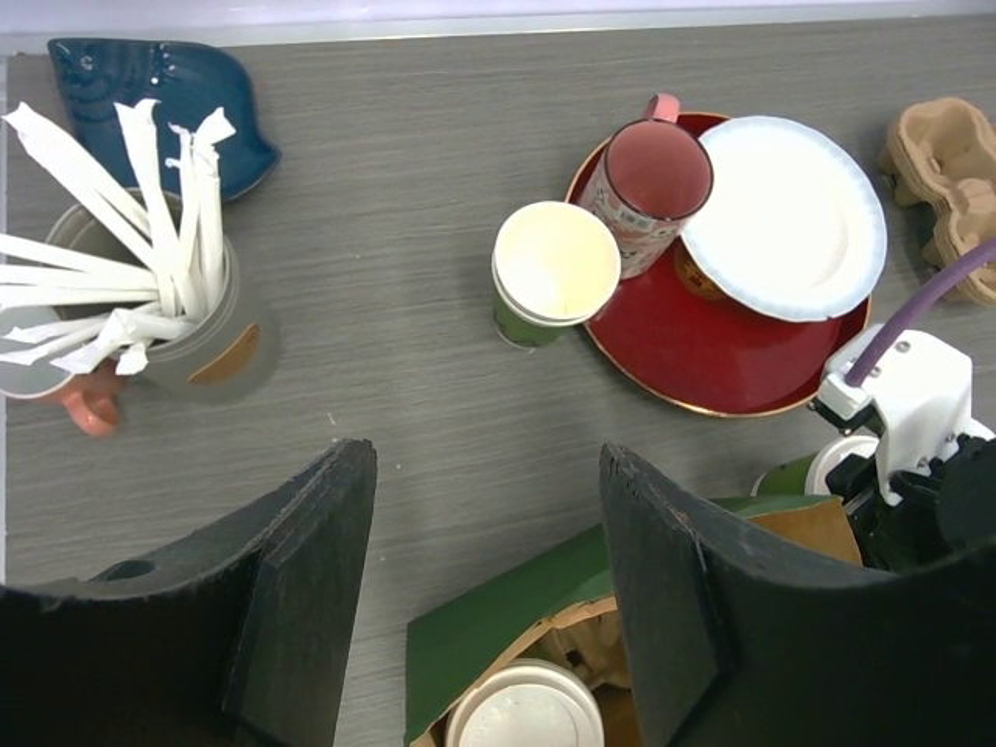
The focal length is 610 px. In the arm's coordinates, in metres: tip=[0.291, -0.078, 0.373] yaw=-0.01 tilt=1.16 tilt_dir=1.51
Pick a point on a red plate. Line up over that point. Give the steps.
Red plate: at (696, 349)
Where the gripper would land: (434, 524)
Offset right in the image: about 0.233 m
Offset up in the image: about 0.154 m
Image right, in the arm's axes = (cos(yaw), sin(yaw)) = (cos(-0.01), sin(-0.01)) = (1.000, -0.010)
Image up, in the arm's axes = (-sin(yaw), cos(yaw)) = (0.010, 1.000)
Move = offset right * image right + offset up * image up = 0.233 * (1.000, -0.010) + 0.154 * (0.010, 1.000) = (0.235, 0.152) m
New position = tip + move = (0.291, -0.078) + (0.235, 0.152) = (0.526, 0.074) m
Distance to move = sqrt(0.235^2 + 0.152^2) = 0.280 m
Lined up already (within 0.02 m)? 0.280 >= 0.02, so no
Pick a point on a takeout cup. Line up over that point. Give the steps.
Takeout cup: at (226, 357)
Where the gripper would land: (434, 524)
Offset right in the image: about -0.144 m
Offset up in the image: about 0.103 m
Image right, in the arm's axes = (cos(yaw), sin(yaw)) = (cos(-0.01), sin(-0.01)) = (1.000, -0.010)
Image up, in the arm's axes = (-sin(yaw), cos(yaw)) = (0.010, 1.000)
Move = offset right * image right + offset up * image up = -0.144 * (1.000, -0.010) + 0.103 * (0.010, 1.000) = (-0.143, 0.104) m
New position = tip + move = (0.291, -0.078) + (-0.143, 0.104) = (0.148, 0.026) m
Distance to move = sqrt((-0.143)^2 + 0.104^2) = 0.177 m
Lined up already (within 0.02 m)? 0.177 >= 0.02, so no
